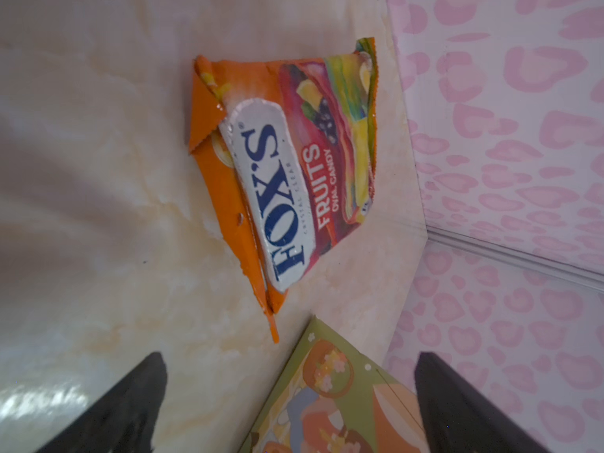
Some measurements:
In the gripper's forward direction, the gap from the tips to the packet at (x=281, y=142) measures 2.2in.
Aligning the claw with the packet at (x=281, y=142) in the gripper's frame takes 0.2in to the left and 2.5in up.
